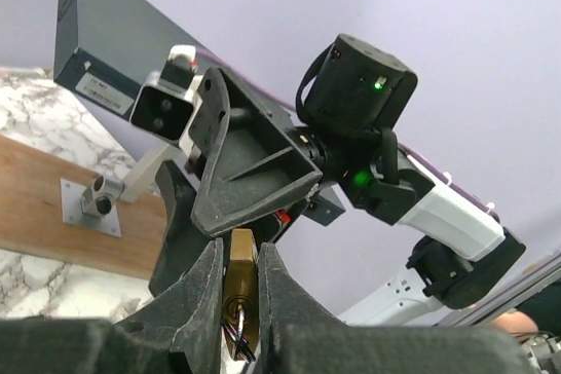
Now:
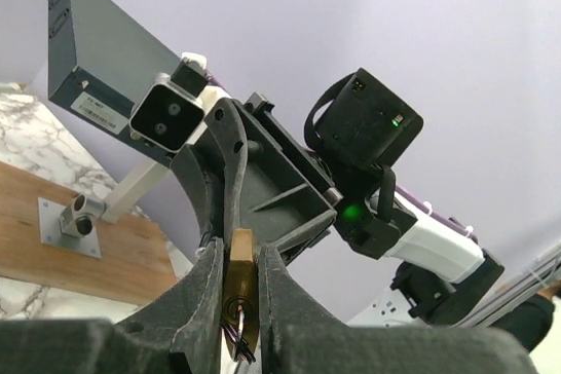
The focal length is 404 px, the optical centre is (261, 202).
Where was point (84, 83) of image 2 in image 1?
[86, 64]
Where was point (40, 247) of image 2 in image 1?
[62, 226]
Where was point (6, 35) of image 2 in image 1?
[28, 21]
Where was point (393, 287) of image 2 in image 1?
[408, 265]
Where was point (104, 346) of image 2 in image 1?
on the gripper
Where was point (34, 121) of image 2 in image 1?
[58, 105]
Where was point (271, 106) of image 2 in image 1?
moved
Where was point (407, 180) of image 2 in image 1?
[429, 157]
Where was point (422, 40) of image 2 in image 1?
[446, 9]
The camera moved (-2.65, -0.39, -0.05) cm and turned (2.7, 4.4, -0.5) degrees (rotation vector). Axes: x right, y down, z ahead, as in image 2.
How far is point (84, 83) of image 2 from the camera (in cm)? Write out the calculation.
In image 1: (86, 64)
Lens distortion: small
With the camera's turn undone = (86, 64) rotated by (-2.7, -4.4, 0.5) degrees = (52, 79)
Disparity in x = 52 - 84 = -32 px
Pixels from centre = 52 - 261 = -209 px
Depth = (focal length × move right - pixels from centre × move ahead) / disparity = (404 × (-2.65) - (-209) × (-0.05)) / (-32) = (-1070.6 - 10.45) / (-32) = -1081.05 / (-32) = 33.8 cm
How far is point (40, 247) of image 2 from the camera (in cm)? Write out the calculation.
In image 1: (62, 226)
Lens distortion: small
With the camera's turn undone = (62, 226) rotated by (-2.7, -4.4, 0.5) degrees = (21, 245)
Disparity in x = 21 - 40 = -19 px
Pixels from centre = 21 - 261 = -240 px
Depth = (focal length × move right - pixels from centre × move ahead) / disparity = (404 × (-2.65) - (-240) × (-0.05)) / (-19) = (-1070.6 - 12) / (-19) = -1082.6 / (-19) = 57.0 cm
